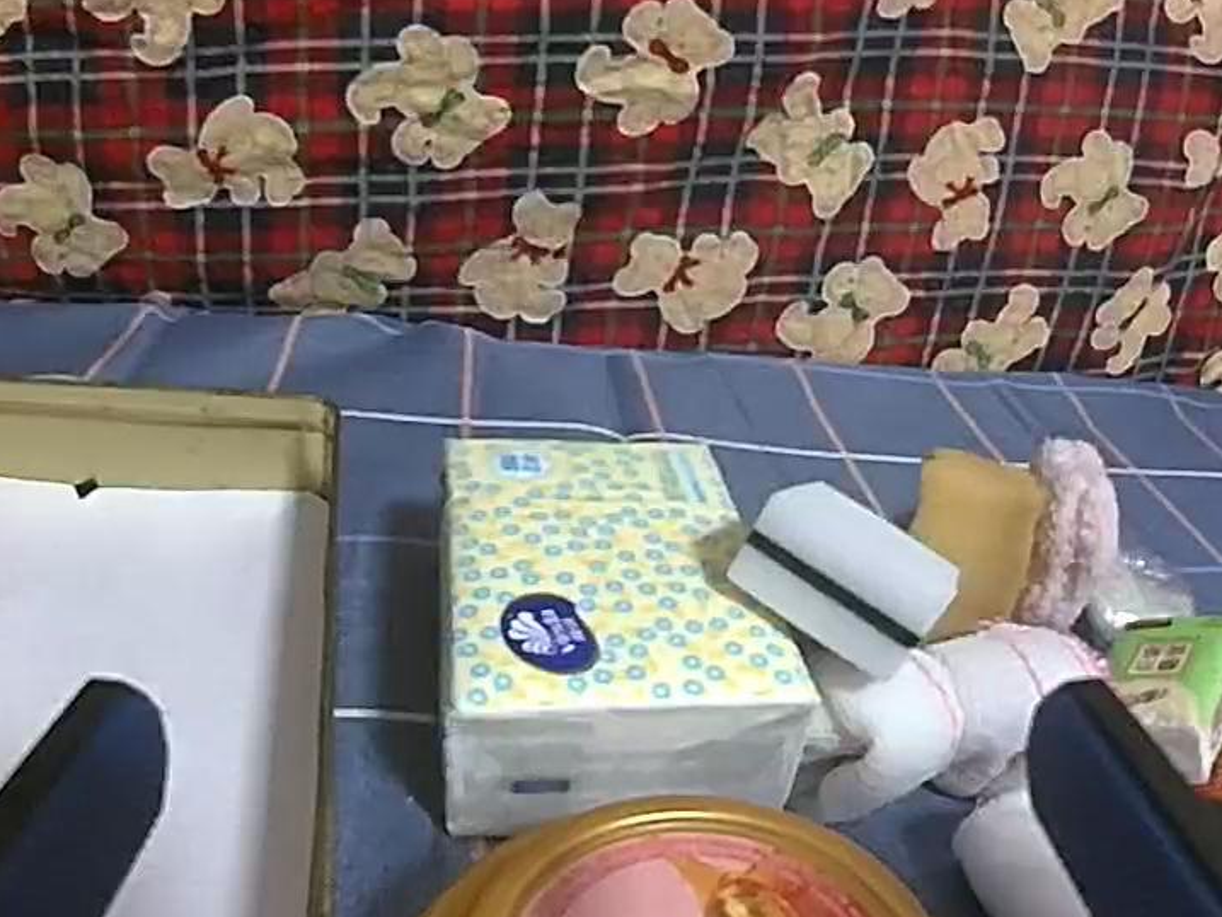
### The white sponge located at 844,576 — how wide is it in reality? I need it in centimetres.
I'd put it at 5.3 centimetres.

